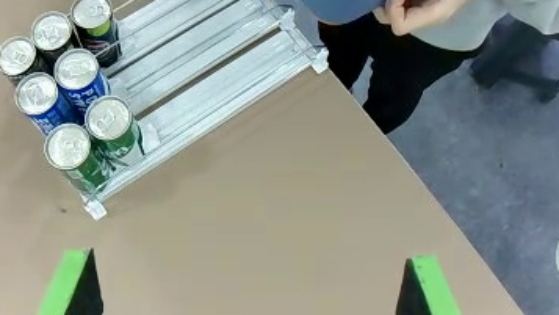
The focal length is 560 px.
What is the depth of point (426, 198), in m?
0.721
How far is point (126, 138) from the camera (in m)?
0.621
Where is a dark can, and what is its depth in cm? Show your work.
Position in the image: (96, 25)
Edges: (79, 36), (116, 23)
Span in the image = √((116 − 79)² + (36 − 23)²) = 39 px
Actual span ≈ 5.0 cm
Distance = focal length × actual span ÷ span in the image = 560 × 5.0 ÷ 39 = 71.8 cm
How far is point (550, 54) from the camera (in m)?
1.796
